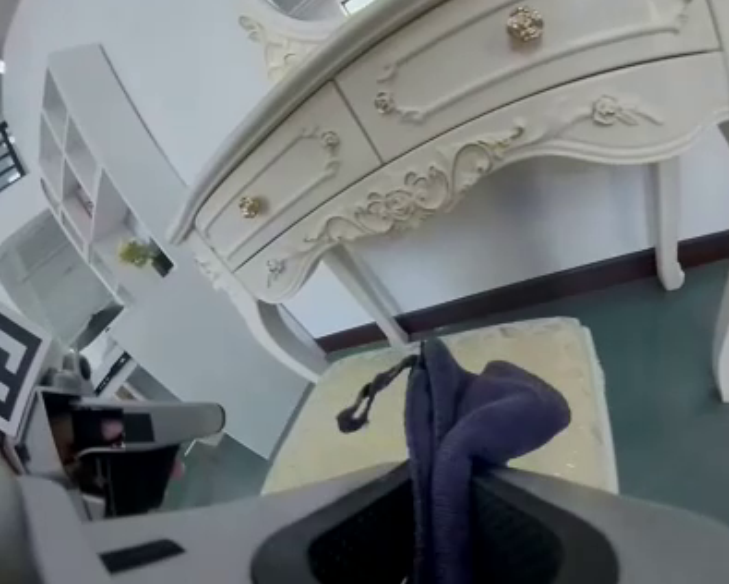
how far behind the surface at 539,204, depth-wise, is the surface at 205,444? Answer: 88.6 centimeters.
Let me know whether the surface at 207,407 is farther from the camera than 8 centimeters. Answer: Yes.
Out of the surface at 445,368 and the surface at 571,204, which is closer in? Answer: The surface at 445,368.
